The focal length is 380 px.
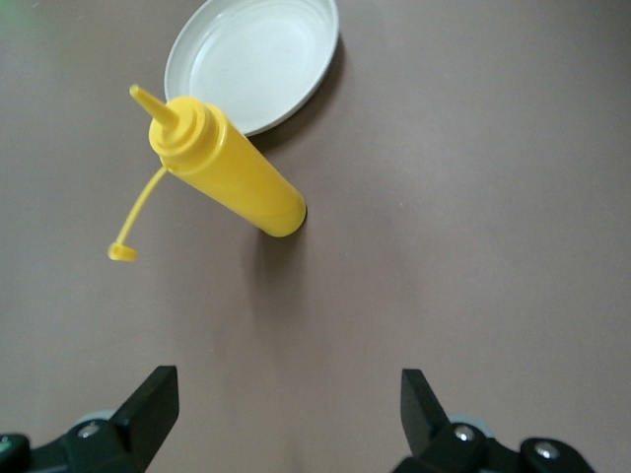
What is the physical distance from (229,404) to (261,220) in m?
0.156

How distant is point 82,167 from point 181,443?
342mm

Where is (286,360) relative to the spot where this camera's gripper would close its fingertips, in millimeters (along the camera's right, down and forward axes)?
(-15, 39, 144)

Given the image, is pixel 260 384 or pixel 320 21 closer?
pixel 260 384

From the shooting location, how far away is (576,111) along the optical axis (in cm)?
28.4

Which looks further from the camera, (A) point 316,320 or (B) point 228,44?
(B) point 228,44

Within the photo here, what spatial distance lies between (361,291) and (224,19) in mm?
344

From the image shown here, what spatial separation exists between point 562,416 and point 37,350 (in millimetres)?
482

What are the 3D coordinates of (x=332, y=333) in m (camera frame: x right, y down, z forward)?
(0.012, 0.075, 0.301)

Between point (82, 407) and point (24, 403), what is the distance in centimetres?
8.0

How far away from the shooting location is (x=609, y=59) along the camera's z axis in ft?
0.941

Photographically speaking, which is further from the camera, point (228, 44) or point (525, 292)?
point (228, 44)

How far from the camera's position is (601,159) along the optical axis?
0.885 ft

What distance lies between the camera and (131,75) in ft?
1.562

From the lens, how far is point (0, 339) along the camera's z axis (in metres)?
0.426

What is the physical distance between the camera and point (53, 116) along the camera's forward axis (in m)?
0.508

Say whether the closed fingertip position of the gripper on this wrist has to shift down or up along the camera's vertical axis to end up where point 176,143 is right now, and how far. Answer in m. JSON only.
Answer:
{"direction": "up", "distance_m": 0.111}

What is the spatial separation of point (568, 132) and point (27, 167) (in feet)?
1.995

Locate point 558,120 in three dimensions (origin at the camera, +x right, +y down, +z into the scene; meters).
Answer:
(0.183, -0.089, 0.287)

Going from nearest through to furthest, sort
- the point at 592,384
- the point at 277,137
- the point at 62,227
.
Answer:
the point at 592,384
the point at 277,137
the point at 62,227

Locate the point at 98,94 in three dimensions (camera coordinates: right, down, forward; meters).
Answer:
(-0.284, -0.186, 0.488)

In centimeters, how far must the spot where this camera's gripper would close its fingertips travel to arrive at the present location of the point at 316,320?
14.4

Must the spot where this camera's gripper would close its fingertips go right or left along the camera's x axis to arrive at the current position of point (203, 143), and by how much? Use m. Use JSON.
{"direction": "left", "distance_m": 0.052}

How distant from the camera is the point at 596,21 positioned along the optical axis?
0.298m

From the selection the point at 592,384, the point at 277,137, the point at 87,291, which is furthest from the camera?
the point at 87,291

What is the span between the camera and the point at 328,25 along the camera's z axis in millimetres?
369

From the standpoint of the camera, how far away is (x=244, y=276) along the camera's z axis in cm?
34.2
